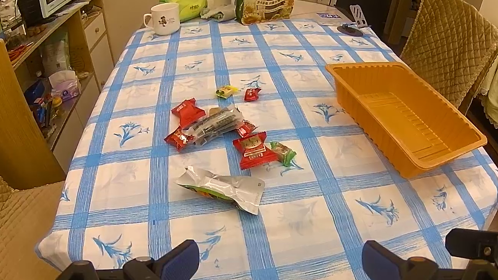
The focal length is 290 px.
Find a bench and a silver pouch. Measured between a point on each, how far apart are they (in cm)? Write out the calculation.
Bench: pixel (289, 58), depth ≈ 64.7 cm
Silver pouch: pixel (223, 189), depth ≈ 35.2 cm
Difference in the image plane ≈ 31.1 cm
Depth difference = 64.7 − 35.2 = 29.5 cm
Straight-line distance = √(difference in the image plane² + depth difference²) = √(31.1² + 29.5²) = 42.9 cm
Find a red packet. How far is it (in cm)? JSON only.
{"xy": [255, 149], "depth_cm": 38.7}
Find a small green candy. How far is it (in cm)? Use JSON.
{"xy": [284, 152], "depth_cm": 41.3}
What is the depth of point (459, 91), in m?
0.918
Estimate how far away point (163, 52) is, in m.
0.636
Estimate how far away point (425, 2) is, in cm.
95.3
